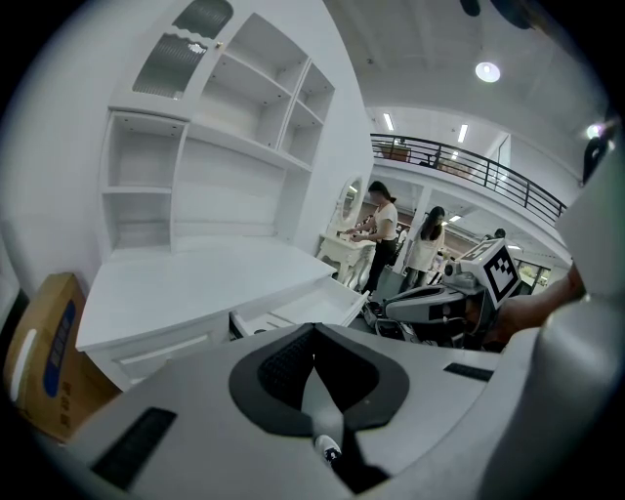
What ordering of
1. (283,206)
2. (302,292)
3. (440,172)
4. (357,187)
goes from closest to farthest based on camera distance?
(302,292), (283,206), (357,187), (440,172)

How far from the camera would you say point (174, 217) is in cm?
58.1

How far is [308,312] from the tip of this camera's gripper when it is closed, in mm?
560

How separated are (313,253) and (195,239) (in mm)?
1295

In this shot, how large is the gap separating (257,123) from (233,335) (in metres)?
1.064

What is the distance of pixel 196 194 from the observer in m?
0.638

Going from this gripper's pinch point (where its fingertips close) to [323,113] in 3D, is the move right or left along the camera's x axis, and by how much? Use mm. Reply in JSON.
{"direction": "right", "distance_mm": 72}

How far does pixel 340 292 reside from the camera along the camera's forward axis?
78.9cm

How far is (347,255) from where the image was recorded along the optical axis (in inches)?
62.09

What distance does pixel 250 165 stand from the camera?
0.792 metres

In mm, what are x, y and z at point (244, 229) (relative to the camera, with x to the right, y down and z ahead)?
(-441, -148, 926)

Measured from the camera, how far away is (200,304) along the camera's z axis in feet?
1.073

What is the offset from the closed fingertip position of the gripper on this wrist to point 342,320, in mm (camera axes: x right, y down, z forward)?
(97, 183, 360)

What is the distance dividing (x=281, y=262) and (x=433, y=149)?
496.2cm

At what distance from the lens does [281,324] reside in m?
0.517

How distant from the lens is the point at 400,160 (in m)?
3.486

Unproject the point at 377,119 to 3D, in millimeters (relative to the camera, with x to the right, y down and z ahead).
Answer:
(2217, -4422, 3738)

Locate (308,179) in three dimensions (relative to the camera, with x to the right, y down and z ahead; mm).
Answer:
(-20, -464, 895)

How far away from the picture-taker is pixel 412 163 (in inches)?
124.63

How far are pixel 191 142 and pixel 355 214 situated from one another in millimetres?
2198

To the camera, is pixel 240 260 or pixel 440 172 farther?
pixel 440 172

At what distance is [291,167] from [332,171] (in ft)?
2.287

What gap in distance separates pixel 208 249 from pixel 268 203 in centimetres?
54.1

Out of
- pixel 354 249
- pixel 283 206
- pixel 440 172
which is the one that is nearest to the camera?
pixel 283 206

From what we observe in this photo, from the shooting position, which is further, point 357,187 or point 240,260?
point 357,187

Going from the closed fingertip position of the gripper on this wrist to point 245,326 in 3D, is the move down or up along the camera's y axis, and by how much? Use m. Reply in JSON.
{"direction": "down", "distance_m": 0.160}

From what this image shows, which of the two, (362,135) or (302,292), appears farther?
(362,135)
